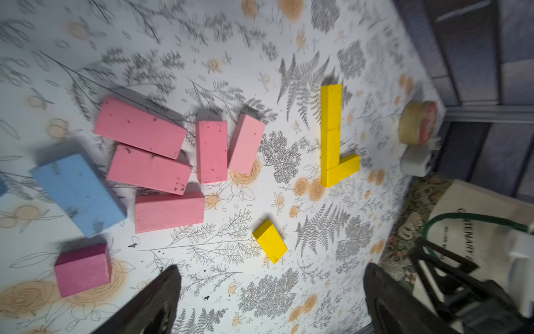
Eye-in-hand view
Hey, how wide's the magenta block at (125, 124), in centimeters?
3 centimeters

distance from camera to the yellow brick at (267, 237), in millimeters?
262 millimeters

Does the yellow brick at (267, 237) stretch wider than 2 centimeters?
yep

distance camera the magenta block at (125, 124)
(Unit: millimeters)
147 millimeters

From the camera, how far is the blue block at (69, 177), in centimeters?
14 centimeters

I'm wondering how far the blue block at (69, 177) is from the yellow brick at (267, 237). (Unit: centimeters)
21 centimeters

